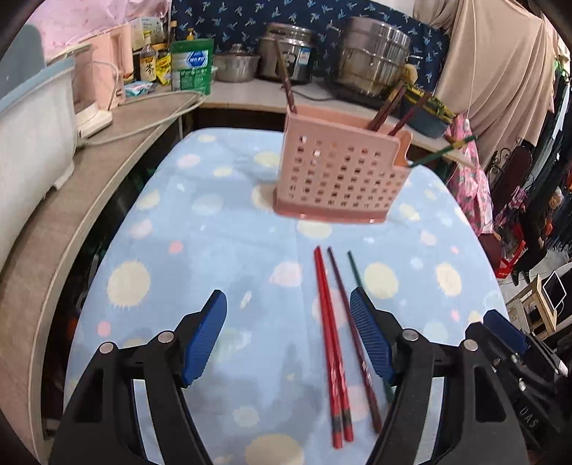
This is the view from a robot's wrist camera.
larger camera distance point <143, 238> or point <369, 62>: point <369, 62>
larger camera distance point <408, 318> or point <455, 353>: point <408, 318>
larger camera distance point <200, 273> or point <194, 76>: point <194, 76>
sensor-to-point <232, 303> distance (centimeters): 23
